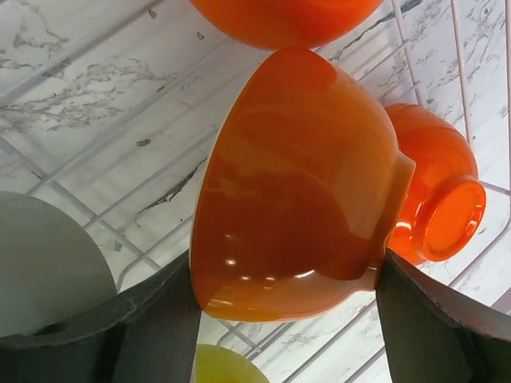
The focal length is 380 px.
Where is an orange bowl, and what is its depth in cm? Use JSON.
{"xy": [308, 177], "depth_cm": 11.3}
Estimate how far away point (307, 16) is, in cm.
14.0
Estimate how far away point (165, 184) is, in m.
0.206
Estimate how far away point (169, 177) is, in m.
0.206
